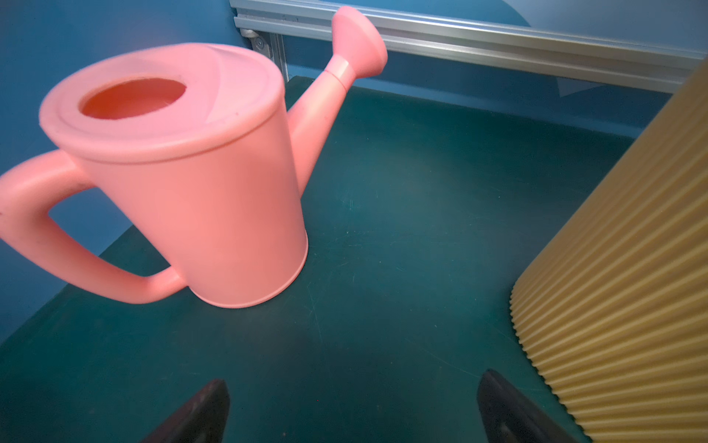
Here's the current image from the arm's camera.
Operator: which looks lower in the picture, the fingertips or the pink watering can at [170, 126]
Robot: The fingertips.
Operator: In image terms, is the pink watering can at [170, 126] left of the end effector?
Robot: Yes.
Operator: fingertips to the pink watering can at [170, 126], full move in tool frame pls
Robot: Left 6.5 cm / up 8.3 cm / forward 4.1 cm.
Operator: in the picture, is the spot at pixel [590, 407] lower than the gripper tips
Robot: Yes.
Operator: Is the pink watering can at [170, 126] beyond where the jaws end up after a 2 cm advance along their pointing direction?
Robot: Yes.
